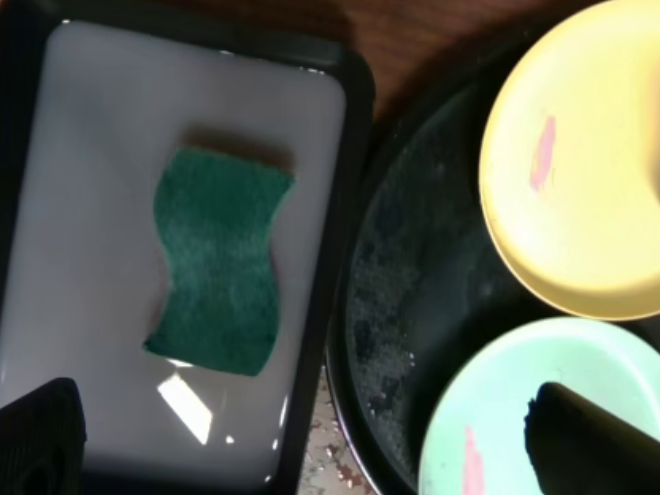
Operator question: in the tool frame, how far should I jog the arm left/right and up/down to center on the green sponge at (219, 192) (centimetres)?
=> 4.5 cm left, 3.0 cm down
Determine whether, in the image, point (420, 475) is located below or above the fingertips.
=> below
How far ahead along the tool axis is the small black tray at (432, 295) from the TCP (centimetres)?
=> 19.4 cm
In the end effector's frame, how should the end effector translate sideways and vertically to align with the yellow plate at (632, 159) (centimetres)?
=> 20.0 cm right, 3.0 cm down
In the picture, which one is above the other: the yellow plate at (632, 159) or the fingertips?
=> the yellow plate at (632, 159)
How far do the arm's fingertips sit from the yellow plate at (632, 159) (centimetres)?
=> 30.7 cm
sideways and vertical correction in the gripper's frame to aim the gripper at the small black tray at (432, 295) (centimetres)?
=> 7.7 cm right, 10.5 cm down
